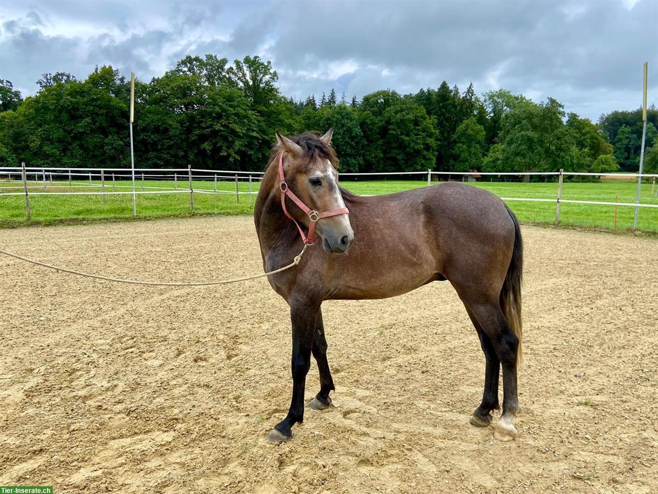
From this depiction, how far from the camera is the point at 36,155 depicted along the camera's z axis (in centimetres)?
4125

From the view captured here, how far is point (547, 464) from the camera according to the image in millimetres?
2656

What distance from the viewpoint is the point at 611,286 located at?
6723mm

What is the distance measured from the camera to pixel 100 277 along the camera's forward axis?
3.21 metres

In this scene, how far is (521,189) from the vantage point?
2859cm

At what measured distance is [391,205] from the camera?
3166 millimetres

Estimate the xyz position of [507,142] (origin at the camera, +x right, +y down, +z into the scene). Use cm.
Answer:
(2295, -1336, 5181)

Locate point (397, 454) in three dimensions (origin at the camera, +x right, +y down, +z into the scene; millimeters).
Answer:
(471, 1416, 2756)

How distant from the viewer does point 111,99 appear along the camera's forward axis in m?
42.9

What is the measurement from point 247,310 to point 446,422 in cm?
328

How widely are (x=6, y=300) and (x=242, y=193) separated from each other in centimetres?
1401

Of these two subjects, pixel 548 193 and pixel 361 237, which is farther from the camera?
pixel 548 193

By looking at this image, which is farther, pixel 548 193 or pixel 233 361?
pixel 548 193

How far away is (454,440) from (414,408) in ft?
1.55

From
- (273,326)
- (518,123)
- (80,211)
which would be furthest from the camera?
(518,123)

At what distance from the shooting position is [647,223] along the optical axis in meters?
13.2

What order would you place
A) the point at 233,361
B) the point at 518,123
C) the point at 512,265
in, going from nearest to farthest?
the point at 512,265
the point at 233,361
the point at 518,123

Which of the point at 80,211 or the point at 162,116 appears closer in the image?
the point at 80,211

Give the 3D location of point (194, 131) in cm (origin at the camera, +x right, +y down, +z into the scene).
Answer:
(-1518, -1307, 4562)

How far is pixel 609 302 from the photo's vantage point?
5.95 metres

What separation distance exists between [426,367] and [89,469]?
9.58 ft

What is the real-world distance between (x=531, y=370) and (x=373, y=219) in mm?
2360

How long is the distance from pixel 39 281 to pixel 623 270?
34.7 ft
